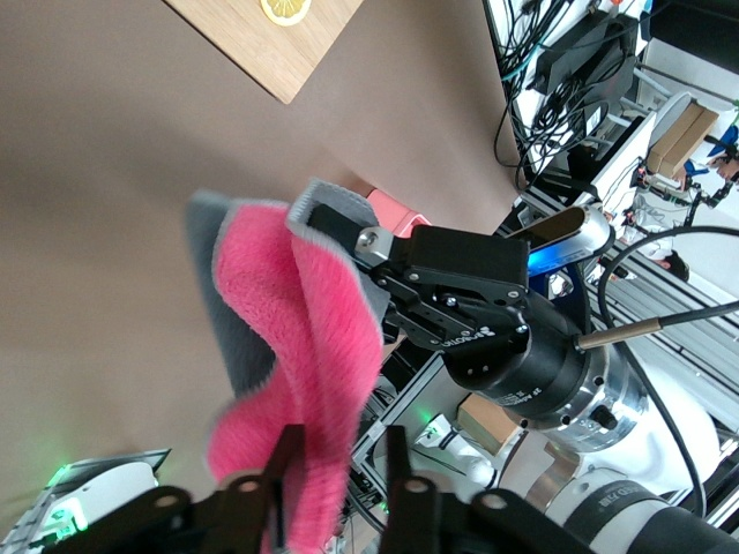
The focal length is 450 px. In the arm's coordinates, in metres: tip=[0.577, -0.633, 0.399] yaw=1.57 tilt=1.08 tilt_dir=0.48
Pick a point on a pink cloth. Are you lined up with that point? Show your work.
Pink cloth: at (288, 336)
Going straight down, the gripper lands at: (305, 403)
Gap right in the image: about 0.011 m, after correcting for the viewing angle (in raw pixels, the point is left of the landing spot)
Gap up in the image: about 0.009 m
Image right, in the arm's axes = (cos(yaw), sin(yaw)) = (cos(1.57), sin(1.57)) = (0.001, 1.000)
Image up, in the arm's axes = (-sin(yaw), cos(yaw)) = (-1.000, 0.001)
Move = gap right * image right + gap up * image up = 0.011 * (0.001, 1.000) + 0.009 * (-1.000, 0.001) = (-0.009, 0.011) m
Target = tip + move = (0.577, -0.633) + (-0.009, 0.011) = (0.568, -0.622) m
Distance to move = sqrt((-0.009)^2 + 0.011^2) = 0.014 m
Lined up (within 0.02 m)? 0.014 < 0.02, so yes
